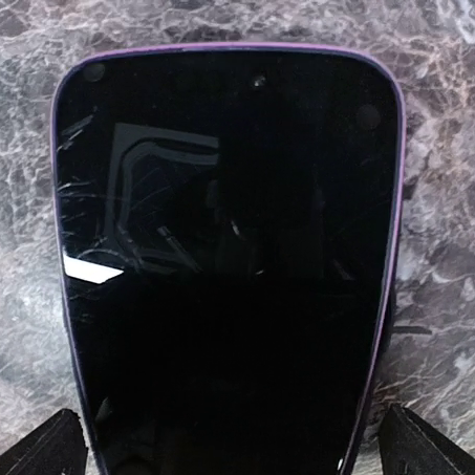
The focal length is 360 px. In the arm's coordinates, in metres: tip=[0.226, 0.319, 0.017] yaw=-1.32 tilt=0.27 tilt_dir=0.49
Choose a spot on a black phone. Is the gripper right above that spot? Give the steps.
Black phone: at (229, 175)
Spot straight below the gripper: (233, 434)
Offset right in the picture ≈ 0.001 m
Offset up in the picture ≈ 0.070 m
Picture right, in the arm's axes = (cos(yaw), sin(yaw)) = (cos(-1.32), sin(-1.32)) = (0.248, -0.969)
Picture up, in the arm's axes = (-sin(yaw), cos(yaw)) = (0.969, 0.248)
Move = offset right × picture right + offset up × picture up = 0.001 × (0.248, -0.969) + 0.070 × (0.969, 0.248) = (0.068, 0.016) m
New position = tip + move = (0.226, 0.319) + (0.068, 0.016) = (0.294, 0.335) m
Length of the move = √(0.068² + 0.016²) = 0.070 m
Lined up (within 0.02 m)? 0.070 ≥ 0.02, so no
